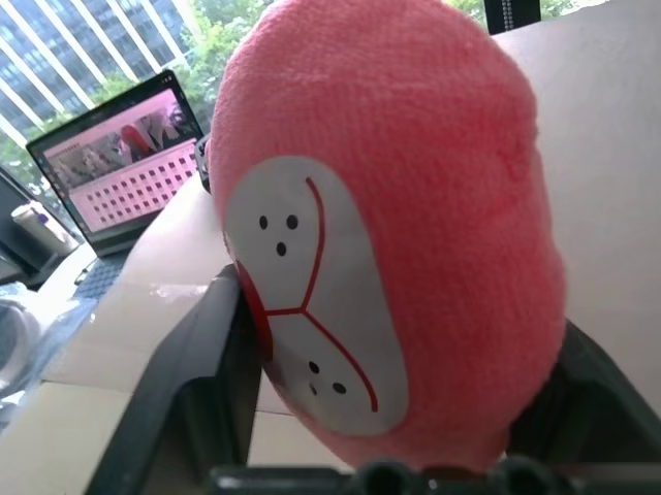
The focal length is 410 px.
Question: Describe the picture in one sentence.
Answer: A black gripper is at a fuzzy pink object with a white patch of black dots and red lines, with an open laptop and a window showing trees and a building behind it.

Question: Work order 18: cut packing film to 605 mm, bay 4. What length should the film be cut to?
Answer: 605 mm

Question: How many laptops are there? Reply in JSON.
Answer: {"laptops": 1}

Question: Estimate the distance between the camera and the spot at (260, 206).
Answer: 6.7 cm

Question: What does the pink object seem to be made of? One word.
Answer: Plush

Question: The pink toy at pixel (392, 228) to the spot at (260, 206), how far?
Answer: 2.3 cm

